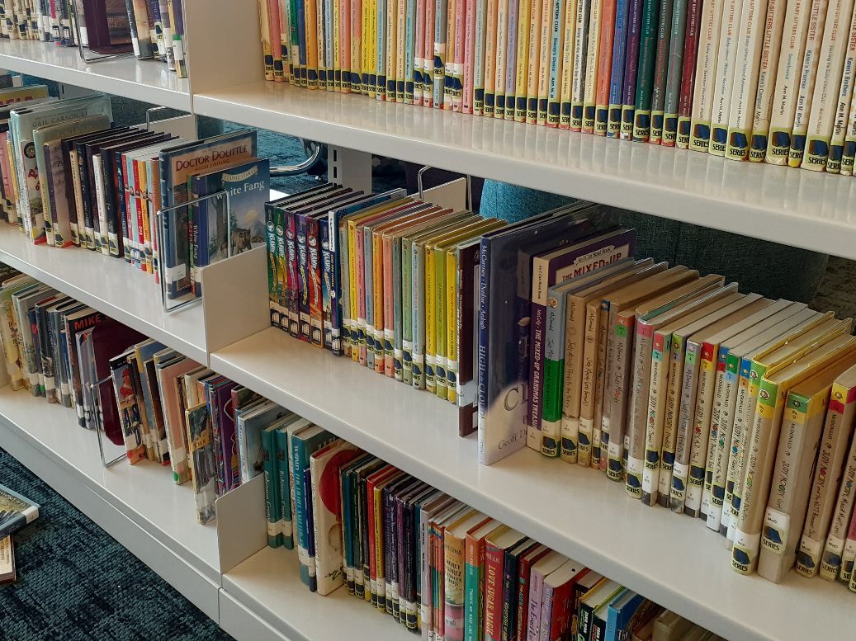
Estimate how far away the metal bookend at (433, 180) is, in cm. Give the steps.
Opposite edges: (415, 177), (477, 199)
Physical span ≈ 13.3 cm
Span in the image = √((477 − 415)² + (199 − 177)²) = 66 px
Focal length ≈ 850 px
Distance from the camera = focal length × physical span / span in the image = 850 × 13.3 / 66 = 171.3 cm
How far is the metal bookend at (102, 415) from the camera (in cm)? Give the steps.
Opposite edges: (90, 354), (109, 466)
Physical span ≈ 24.3 cm
Span in the image = √((109 − 90)² + (466 − 354)²) = 114 px
Distance from the camera = focal length × physical span / span in the image = 850 × 24.3 / 114 = 181.2 cm
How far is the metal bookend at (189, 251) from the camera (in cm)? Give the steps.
Opposite edges: (192, 198), (195, 301)
Physical span ≈ 18.6 cm
Span in the image = √((195 − 192)² + (301 − 198)²) = 103 px
Distance from the camera = focal length × physical span / span in the image = 850 × 18.6 / 103 = 153.5 cm
